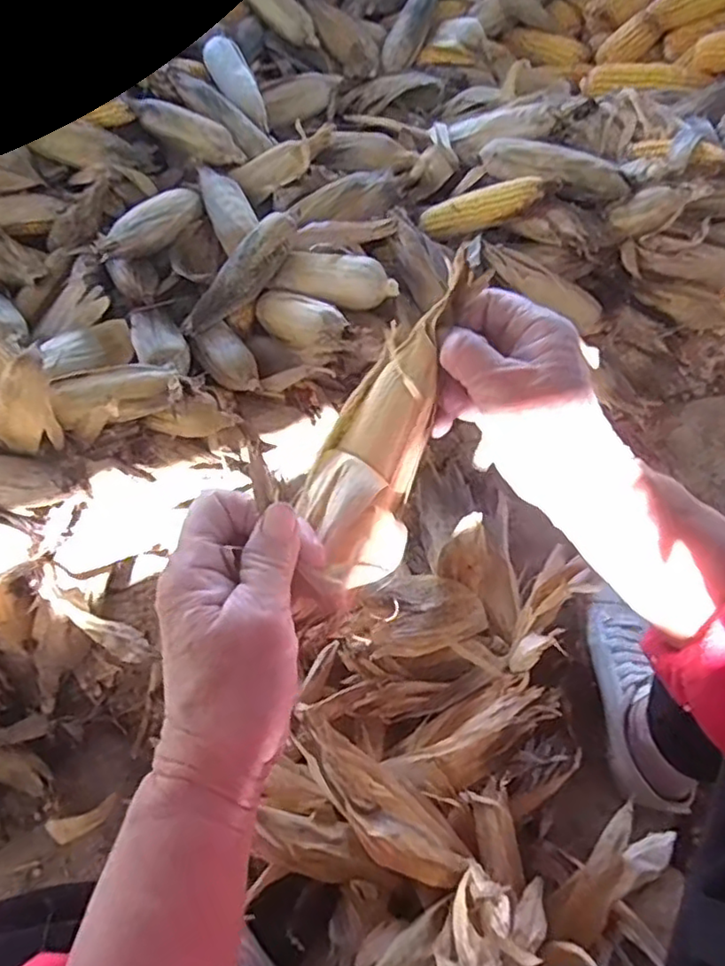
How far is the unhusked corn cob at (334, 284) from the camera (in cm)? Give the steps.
Endpoints: (281, 267), (399, 293)
Real span ~ 15.3 cm
Span in the image = sqrt((399 - 281)**2 + (293 - 267)**2) = 121 px
Focal length ~ 630 px
Depth = focal length * real span / span in the image = 630 * 15.3 / 121 = 79.7 cm
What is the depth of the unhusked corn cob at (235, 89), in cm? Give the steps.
Endpoints: (215, 36), (266, 133)
Real span ~ 17.5 cm
Span in the image = sqrt((266 - 215)**2 + (133 - 36)**2) = 110 px
Depth = focal length * real span / span in the image = 630 * 17.5 / 110 = 100.2 cm
